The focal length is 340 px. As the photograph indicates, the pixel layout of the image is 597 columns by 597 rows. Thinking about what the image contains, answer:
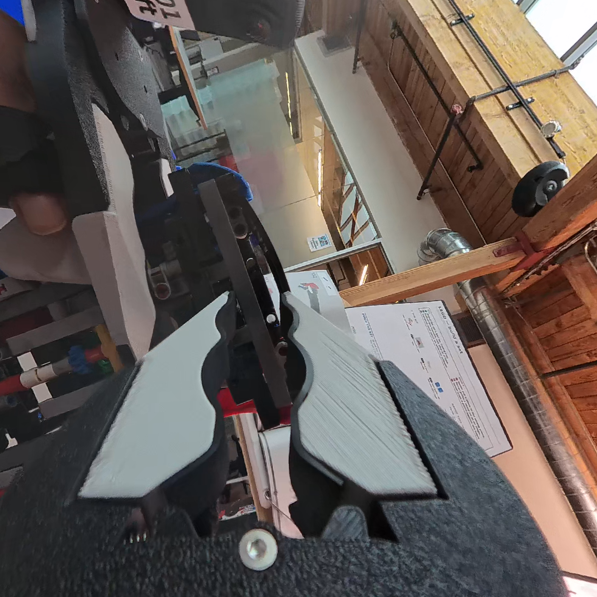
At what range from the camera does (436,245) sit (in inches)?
144.40

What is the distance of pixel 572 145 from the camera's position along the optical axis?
3314 millimetres

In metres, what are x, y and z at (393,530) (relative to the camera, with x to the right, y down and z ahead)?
(0.016, 0.040, 0.057)

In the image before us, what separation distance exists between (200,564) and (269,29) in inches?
7.62

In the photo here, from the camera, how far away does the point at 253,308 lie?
0.462ft

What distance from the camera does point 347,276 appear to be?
4.75 meters

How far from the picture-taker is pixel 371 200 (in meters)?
4.80

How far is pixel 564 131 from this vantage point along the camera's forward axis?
3374 millimetres

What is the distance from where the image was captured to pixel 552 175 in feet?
9.11

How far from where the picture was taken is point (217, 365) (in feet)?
0.32

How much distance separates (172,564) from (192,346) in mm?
60

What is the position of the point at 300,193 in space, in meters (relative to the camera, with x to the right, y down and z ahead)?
(-0.030, -1.445, 4.990)

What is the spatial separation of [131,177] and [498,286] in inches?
152.85

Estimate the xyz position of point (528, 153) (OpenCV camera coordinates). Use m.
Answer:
(1.927, -1.212, 3.309)

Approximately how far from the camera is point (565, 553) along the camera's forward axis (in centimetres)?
318.6

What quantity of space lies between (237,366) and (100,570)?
3.99 inches
